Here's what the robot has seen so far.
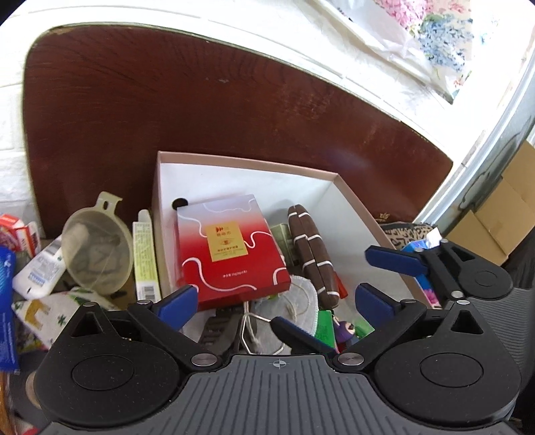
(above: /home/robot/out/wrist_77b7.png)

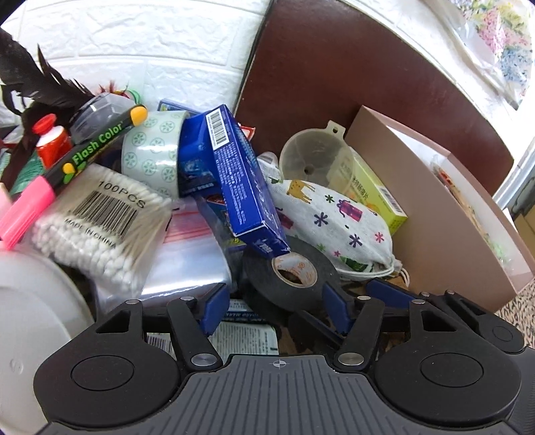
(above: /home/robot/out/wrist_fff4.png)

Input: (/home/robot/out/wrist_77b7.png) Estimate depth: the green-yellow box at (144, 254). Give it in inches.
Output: 8.1 inches
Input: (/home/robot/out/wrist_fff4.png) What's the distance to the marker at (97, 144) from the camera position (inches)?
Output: 4.8 inches
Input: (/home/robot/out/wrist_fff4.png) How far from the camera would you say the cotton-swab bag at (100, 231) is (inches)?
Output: 4.2 inches
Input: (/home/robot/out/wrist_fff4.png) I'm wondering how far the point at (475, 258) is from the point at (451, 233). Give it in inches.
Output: 1.4 inches
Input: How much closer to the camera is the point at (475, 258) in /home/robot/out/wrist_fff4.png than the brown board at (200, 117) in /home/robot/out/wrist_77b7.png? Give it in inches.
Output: 2.8 inches
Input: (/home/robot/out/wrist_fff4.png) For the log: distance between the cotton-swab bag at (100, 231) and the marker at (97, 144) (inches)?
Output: 2.3 inches
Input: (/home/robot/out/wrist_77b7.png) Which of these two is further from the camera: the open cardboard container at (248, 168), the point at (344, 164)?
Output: The point at (344, 164)
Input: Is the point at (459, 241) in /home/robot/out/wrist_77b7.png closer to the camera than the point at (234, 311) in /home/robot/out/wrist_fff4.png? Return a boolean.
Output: False
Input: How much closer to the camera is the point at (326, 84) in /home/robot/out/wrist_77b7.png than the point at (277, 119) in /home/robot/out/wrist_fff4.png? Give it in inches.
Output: 1.6 inches
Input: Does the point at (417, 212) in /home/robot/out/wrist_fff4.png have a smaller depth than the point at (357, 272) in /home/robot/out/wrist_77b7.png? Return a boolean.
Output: True
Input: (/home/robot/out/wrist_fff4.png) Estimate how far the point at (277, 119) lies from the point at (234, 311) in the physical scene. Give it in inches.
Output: 9.5 inches
